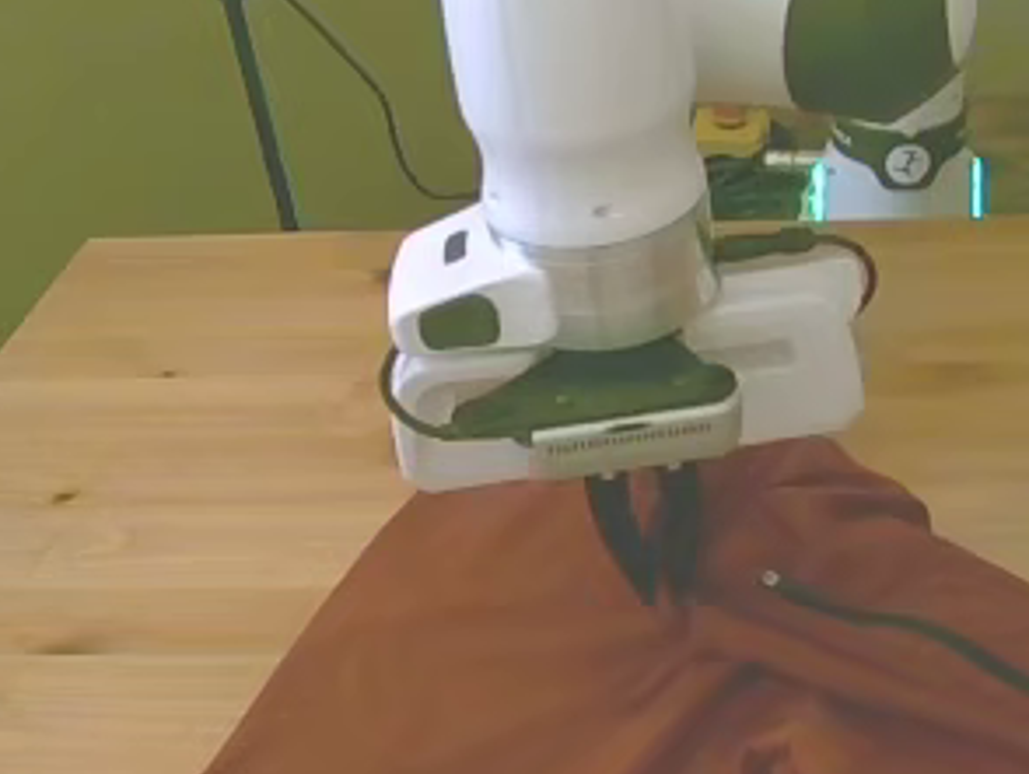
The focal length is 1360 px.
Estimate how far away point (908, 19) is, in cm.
49.6
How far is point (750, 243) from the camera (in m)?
0.55
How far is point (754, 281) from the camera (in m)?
0.56
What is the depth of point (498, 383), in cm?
56.3
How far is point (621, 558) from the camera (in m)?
0.63
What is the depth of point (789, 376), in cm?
57.3
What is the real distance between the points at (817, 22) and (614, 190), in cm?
9.8
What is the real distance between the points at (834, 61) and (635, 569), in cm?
26.2
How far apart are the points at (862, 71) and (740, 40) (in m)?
0.05
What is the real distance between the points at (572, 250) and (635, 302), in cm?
3.3
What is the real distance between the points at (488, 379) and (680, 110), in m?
0.15
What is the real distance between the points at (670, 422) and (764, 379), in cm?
4.4
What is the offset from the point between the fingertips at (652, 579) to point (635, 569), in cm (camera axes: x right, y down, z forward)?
-0.8, -0.9, -2.1
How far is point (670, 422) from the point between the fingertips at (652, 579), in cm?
11.3
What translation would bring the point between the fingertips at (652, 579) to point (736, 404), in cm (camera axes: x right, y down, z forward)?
3.8, -8.9, -7.9
